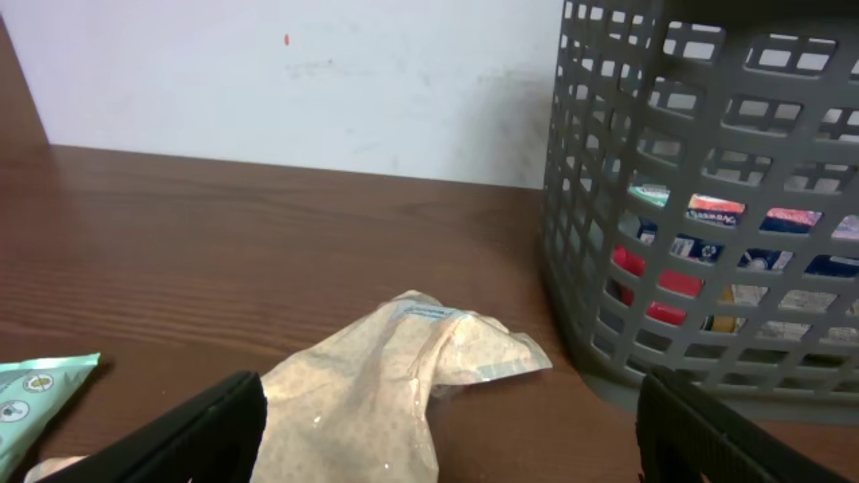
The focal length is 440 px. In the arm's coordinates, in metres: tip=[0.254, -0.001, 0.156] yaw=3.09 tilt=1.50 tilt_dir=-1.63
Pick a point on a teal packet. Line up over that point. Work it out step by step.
Teal packet: pixel (40, 381)
Spot straight below the gripper: below the image
Gap right in the image ≈ -0.217 m
Gap up in the image ≈ 0.111 m
Image right, in the arm's axes = (cos(yaw), sin(yaw)) = (cos(3.09), sin(3.09)) = (-0.999, 0.052)
Image up, in the arm's axes = (-sin(yaw), cos(yaw)) = (-0.052, -0.999)
Move = gap right * image right + gap up * image up = -0.217 * (-0.999, 0.052) + 0.111 * (-0.052, -0.999) = (0.211, -0.122) m
New position = tip + move = (0.254, -0.001) + (0.211, -0.122) = (0.465, -0.123) m
Distance to move = sqrt(0.211^2 + (-0.122)^2) = 0.244 m
Lined up to begin with (within 0.02 m)? 0.244 >= 0.02, so no
